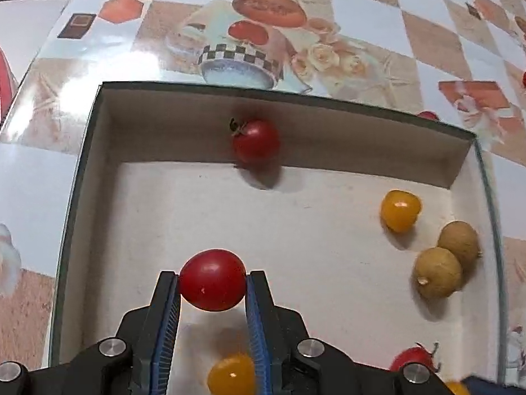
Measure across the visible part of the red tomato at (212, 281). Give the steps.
Physical size ≈ 2.2 cm
Endpoints: (212, 249), (212, 311)
Apparent size = 311 - 249 = 62 px
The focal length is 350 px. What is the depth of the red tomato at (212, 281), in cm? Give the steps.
Distance = focal length * physical size / apparent size = 350 * 2.2 / 62 = 12.4 cm
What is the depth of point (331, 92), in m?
0.199
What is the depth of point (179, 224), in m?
0.162
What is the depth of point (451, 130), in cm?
16.0
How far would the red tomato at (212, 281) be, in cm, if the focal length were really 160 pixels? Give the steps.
Distance = focal length * physical size / apparent size = 160 * 2.2 / 62 = 5.7 cm
